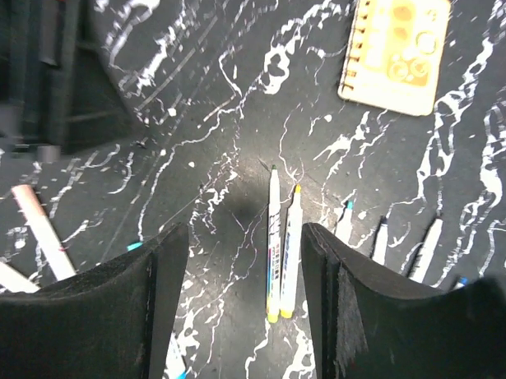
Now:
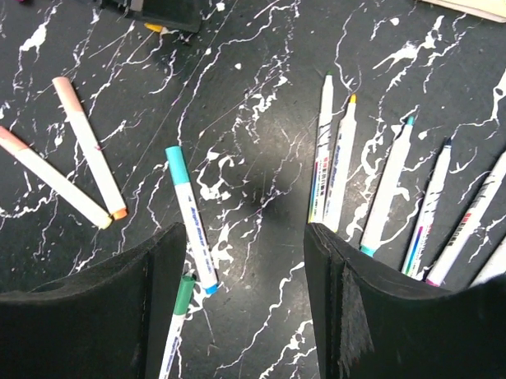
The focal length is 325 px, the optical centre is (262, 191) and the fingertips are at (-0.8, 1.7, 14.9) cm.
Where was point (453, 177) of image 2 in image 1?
[392, 250]
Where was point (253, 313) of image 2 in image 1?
out of view
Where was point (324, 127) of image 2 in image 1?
[274, 216]
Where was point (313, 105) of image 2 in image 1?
[263, 196]
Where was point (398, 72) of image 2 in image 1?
[335, 162]
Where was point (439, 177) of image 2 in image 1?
[380, 251]
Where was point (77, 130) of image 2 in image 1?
[38, 233]
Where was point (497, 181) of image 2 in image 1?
[429, 251]
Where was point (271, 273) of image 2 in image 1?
[237, 353]
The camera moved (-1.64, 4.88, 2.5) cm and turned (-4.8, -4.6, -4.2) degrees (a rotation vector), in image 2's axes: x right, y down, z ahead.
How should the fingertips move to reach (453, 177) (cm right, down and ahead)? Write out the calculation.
Match in image 1: (392, 250)
Lens distortion: small
Corrected for the turn = (392, 250) rotated by (4.8, 4.6, 4.2) degrees = (418, 234)
Shift in y = 234 - 177 = 57 px
Pixels from centre = 234 - 191 = 43 px
Depth = (focal length * move down - pixels from centre * move ahead) / shift = (325 * 4.88 - 43 * 2.5) / 57 = (1586 - 107.5) / 57 = 1478.5 / 57 = 25.9 cm
Right of the camera ~ 15.4 cm
Down from the camera ~ -1.1 cm
From the fingertips = (right, down, depth) - fingertips = (15.4, -1.1, 25.9) - (-0.8, 1.7, 14.9) = (16.2, -2.8, 11.0) cm
Between the fingers? no
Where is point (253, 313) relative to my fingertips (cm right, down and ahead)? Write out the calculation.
Match in image 1: out of view, so can't triangulate
Depth by eye ~ 27.0 cm
Right of the camera = (x - centre x) * depth / focal length = (253 - 262) * 27.0 / 325 = -0.7 cm
Down from the camera = (y - centre y) * depth / focal length = (313 - 191) * 27.0 / 325 = 10.1 cm
From the fingertips = (right, down, depth) - fingertips = (-0.7, 10.1, 27.0) - (-0.8, 1.7, 14.9) = (0.1, 8.4, 12.1) cm
Between the fingers? no
